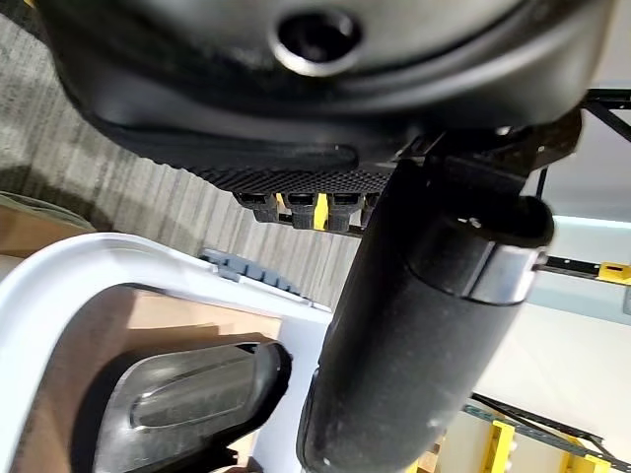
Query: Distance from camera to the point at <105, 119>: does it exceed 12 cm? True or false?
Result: false
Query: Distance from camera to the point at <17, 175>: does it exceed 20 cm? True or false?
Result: true
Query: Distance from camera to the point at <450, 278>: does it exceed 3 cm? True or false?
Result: true
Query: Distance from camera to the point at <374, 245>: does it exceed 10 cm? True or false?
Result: false
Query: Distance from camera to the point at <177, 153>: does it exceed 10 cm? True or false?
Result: false
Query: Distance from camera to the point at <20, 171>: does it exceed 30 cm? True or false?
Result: true
